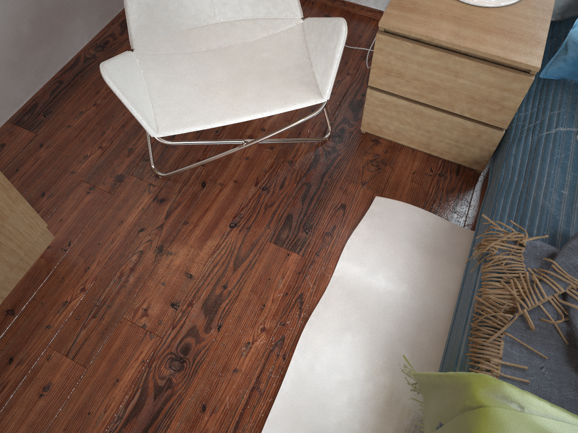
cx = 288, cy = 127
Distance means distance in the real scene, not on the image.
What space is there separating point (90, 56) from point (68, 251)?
0.86 metres

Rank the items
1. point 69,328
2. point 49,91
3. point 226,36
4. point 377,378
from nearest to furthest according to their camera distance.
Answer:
point 377,378
point 69,328
point 226,36
point 49,91

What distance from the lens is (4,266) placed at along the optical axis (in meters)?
1.21

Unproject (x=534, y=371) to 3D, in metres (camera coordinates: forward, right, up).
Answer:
(1.01, 0.50, -0.50)

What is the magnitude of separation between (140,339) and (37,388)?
0.89 ft

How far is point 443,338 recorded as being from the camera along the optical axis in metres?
1.33

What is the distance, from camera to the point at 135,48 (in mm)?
1592

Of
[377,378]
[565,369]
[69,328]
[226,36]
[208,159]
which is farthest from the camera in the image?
[226,36]

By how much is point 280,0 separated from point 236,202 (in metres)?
0.69

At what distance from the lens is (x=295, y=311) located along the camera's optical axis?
1.38 meters

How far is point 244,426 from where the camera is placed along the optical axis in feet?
3.98

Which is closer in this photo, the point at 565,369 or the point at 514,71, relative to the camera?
the point at 565,369

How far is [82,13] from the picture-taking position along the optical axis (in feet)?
6.52

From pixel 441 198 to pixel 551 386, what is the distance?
0.68m

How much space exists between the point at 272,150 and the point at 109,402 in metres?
0.88

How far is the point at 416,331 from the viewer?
134 centimetres

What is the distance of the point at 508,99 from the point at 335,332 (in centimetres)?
79

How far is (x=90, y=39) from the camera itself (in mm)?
2079

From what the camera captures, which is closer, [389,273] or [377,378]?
[377,378]

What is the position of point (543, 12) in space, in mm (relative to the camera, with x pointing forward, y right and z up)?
(1370, 708, 319)

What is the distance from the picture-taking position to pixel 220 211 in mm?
1579

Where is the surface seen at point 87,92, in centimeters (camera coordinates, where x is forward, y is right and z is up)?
(190, -78, 13)

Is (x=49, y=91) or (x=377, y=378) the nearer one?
(x=377, y=378)
